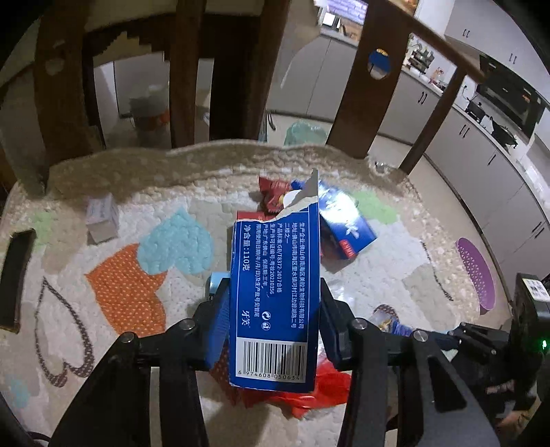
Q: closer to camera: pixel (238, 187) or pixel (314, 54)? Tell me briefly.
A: Looking at pixel (238, 187) and pixel (314, 54), the camera sits closer to pixel (238, 187).
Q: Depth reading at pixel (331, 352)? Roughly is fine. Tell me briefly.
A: From the lens, pixel (331, 352) is about 73 millimetres away.
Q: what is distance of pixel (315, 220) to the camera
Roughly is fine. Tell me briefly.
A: Pixel (315, 220) is at a depth of 116 millimetres.
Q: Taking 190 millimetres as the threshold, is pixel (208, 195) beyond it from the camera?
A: Yes.
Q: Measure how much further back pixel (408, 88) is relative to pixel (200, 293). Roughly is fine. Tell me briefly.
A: The depth of pixel (408, 88) exceeds that of pixel (200, 293) by 1107 millimetres.
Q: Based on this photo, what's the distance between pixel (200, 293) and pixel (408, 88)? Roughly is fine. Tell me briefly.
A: Between pixel (200, 293) and pixel (408, 88), the distance is 2159 millimetres.
